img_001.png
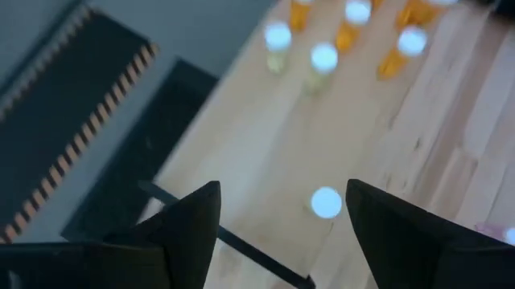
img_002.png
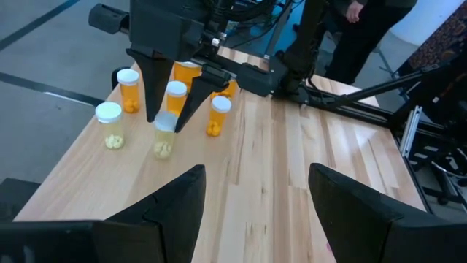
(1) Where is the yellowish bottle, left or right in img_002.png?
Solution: Left
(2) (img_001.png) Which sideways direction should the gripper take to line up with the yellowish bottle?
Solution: Right
